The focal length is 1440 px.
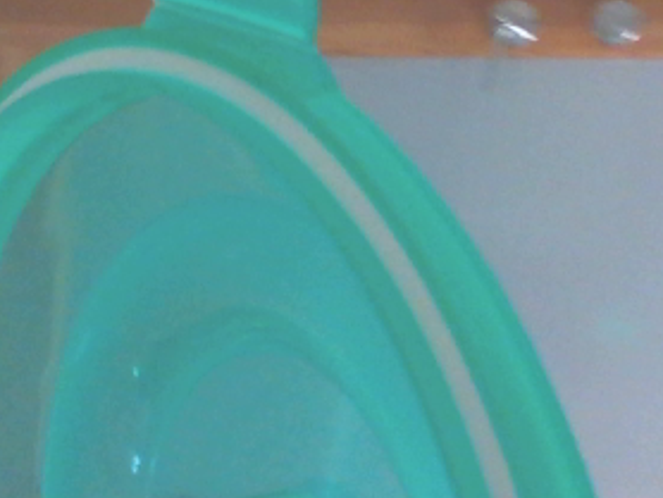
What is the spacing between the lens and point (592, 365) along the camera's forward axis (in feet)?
7.259

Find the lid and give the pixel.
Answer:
(234, 401)

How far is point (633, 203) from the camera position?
84.80 inches

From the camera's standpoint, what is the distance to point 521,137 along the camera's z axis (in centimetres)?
222.0

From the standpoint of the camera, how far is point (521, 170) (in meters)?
2.225

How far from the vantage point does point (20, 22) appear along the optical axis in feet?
7.859

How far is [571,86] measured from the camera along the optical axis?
2179 millimetres

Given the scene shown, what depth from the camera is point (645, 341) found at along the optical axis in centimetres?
217.2
